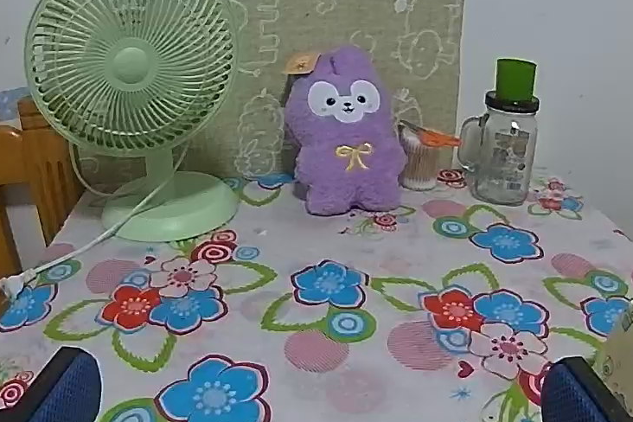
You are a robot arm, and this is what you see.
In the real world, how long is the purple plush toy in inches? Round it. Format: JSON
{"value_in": 8}
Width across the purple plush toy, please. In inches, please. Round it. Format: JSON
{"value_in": 5}
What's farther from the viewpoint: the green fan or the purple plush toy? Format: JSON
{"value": "purple plush toy"}
